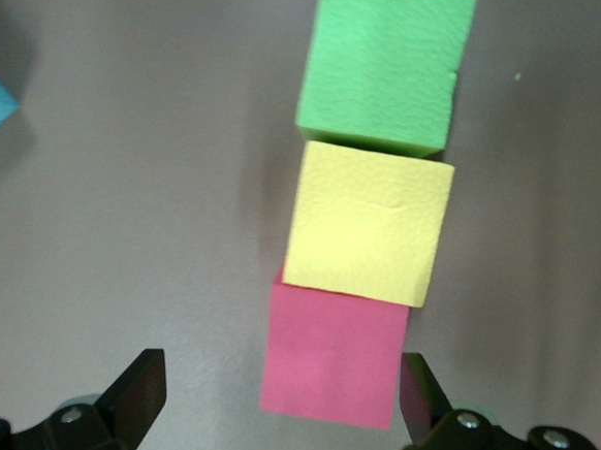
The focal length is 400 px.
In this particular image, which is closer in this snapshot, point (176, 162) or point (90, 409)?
point (90, 409)

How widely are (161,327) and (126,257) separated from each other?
0.150ft

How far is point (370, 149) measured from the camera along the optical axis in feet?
0.566

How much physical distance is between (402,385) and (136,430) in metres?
0.092

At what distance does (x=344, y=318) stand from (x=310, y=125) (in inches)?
3.19

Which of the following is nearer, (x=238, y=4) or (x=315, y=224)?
(x=315, y=224)

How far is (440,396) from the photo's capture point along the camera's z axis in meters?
0.118

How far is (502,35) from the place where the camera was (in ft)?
0.672

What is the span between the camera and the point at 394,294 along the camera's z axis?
0.169 meters

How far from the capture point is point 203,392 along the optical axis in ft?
0.791

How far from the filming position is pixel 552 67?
8.11 inches

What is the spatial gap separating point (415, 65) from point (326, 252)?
83 mm

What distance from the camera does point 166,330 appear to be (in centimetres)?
23.6

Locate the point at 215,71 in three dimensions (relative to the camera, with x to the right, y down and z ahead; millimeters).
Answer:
(-46, -82, 215)

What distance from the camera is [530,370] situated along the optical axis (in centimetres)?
23.0

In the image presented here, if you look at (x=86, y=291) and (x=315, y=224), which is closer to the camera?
(x=315, y=224)

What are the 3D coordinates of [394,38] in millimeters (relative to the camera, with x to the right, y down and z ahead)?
(37, -73, 155)

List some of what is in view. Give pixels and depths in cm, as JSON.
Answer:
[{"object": "red block", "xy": [334, 353], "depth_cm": 17.1}]
